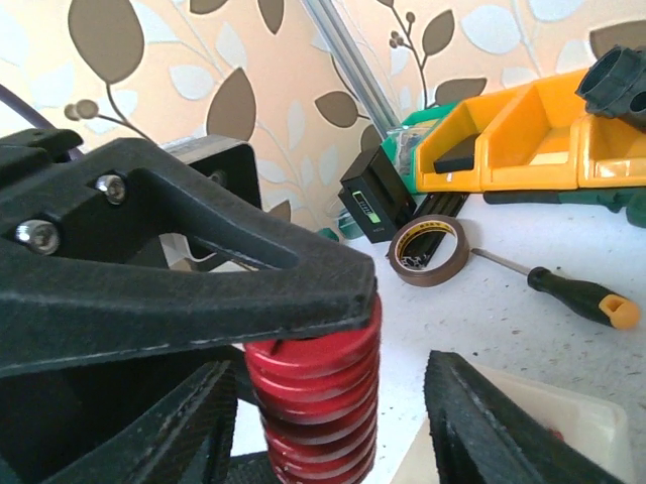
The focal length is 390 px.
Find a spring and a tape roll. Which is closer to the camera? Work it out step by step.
Spring: pixel (319, 398), depth ≈ 7.7 cm
Tape roll: pixel (429, 252), depth ≈ 51.3 cm
Comparison: 7.7 < 51.3
Answer: spring
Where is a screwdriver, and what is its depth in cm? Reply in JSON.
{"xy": [571, 292], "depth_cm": 33.2}
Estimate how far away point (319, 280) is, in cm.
7.3
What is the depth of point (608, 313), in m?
0.299
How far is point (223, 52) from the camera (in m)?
0.624
